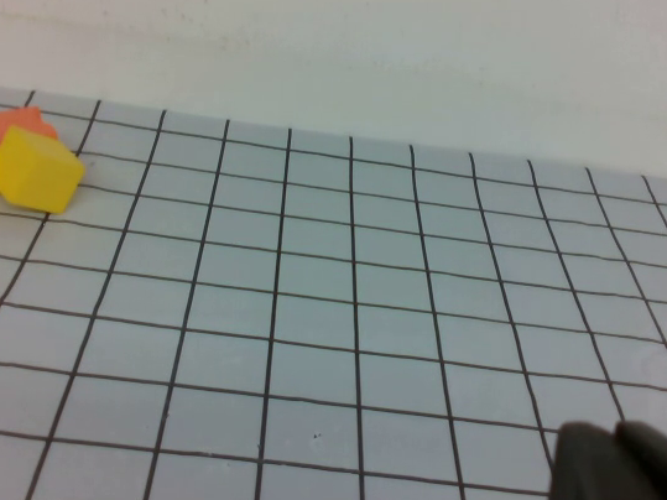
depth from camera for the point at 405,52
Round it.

60 cm

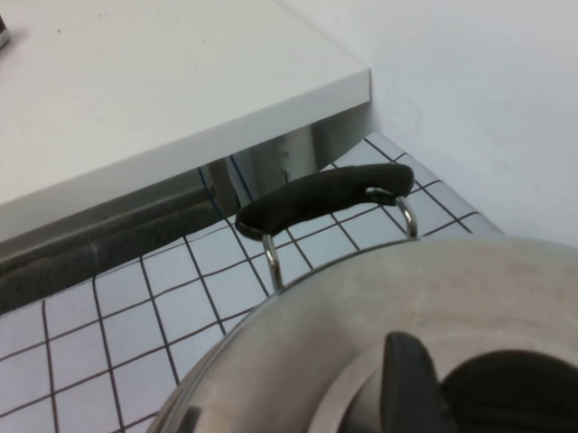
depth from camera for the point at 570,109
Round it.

35 cm

